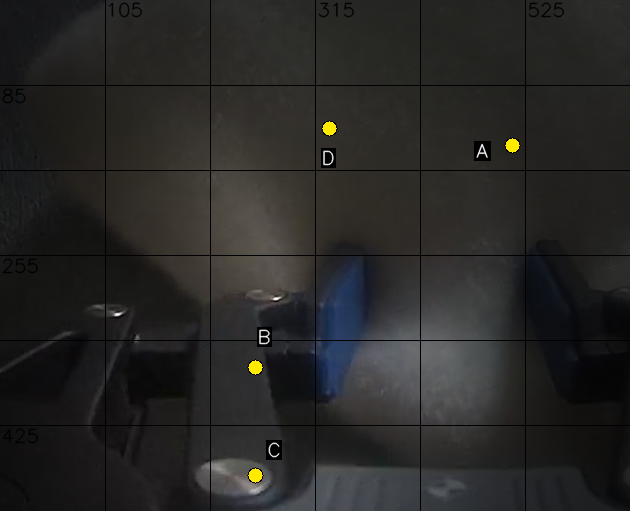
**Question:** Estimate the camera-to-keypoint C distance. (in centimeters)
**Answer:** approximately 6.9 cm

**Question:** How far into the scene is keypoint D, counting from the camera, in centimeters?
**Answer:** approximately 14.1 cm

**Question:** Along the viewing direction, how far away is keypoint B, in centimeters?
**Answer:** approximately 8.9 cm

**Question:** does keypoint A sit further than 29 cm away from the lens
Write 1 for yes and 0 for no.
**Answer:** 0

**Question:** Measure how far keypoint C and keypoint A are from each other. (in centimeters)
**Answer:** approximately 9.3 cm

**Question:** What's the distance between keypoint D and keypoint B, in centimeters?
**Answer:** approximately 6.6 cm

